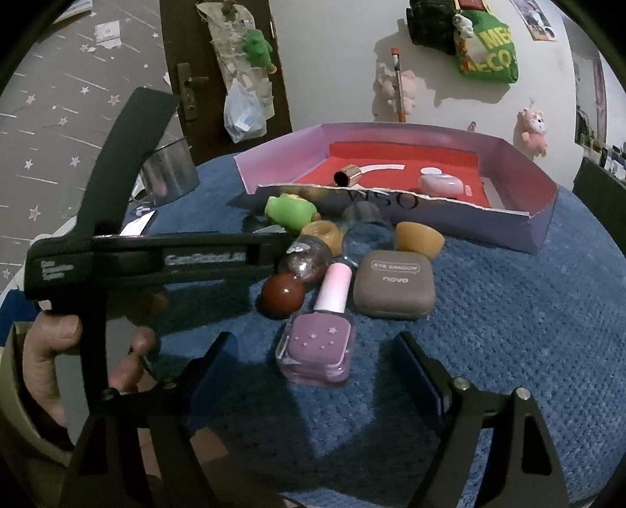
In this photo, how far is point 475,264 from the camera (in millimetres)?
154

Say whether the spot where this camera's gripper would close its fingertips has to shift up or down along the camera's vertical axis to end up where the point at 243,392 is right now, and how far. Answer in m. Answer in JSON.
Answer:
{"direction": "down", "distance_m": 0.027}

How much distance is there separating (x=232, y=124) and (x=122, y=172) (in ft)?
3.191

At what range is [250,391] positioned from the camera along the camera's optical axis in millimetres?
111

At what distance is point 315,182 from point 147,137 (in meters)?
0.256

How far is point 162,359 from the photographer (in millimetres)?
130

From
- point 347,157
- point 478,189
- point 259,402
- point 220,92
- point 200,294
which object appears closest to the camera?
point 259,402

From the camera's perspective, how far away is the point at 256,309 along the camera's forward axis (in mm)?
155

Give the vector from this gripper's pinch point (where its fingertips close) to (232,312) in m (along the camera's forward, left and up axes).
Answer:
(0.026, 0.056, 0.008)

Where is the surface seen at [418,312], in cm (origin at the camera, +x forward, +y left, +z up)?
(12.2, -5.8, -2.2)

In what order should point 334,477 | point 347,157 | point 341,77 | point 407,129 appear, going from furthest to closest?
point 341,77 > point 347,157 > point 407,129 > point 334,477

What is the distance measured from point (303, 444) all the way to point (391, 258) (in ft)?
0.384

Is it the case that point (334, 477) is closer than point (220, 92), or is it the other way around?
point (334, 477)

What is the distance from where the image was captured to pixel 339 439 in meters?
0.087

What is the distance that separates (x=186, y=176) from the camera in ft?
1.285

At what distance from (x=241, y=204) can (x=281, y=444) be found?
0.279 meters

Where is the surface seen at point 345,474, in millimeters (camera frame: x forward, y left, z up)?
(74, -14, -86)

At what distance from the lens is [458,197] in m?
0.234

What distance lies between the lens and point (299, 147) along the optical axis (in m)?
0.332

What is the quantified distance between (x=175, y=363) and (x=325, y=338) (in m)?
0.100

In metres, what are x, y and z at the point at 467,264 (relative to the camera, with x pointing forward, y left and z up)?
(0.156, -0.117, 0.006)

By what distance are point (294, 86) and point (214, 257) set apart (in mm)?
1511

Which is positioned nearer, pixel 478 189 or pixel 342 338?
pixel 342 338

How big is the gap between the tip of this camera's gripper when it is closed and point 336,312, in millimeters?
20

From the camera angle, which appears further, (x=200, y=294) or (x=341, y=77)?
(x=341, y=77)

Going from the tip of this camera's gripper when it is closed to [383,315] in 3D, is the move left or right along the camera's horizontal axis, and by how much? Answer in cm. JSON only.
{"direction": "right", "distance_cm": 3.8}

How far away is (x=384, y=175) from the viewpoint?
0.308 metres
